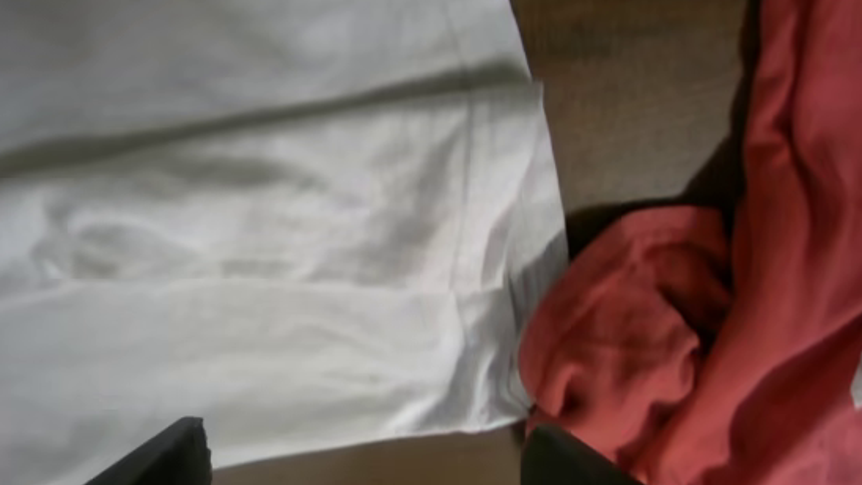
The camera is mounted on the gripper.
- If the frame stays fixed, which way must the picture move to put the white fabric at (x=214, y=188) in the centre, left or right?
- right
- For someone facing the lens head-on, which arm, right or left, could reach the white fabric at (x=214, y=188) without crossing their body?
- right
